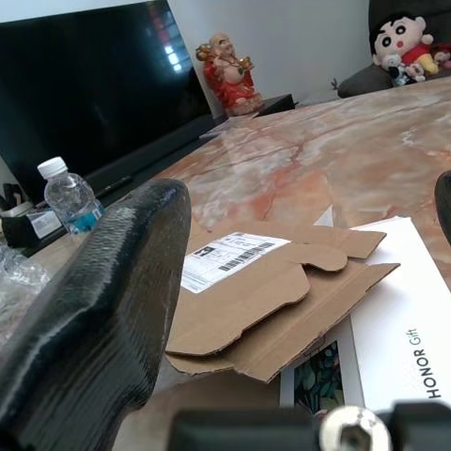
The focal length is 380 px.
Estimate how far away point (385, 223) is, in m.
0.290
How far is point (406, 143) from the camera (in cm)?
50.1
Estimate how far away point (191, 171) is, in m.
0.742
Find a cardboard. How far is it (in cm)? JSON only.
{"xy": [272, 343], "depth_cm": 18.9}
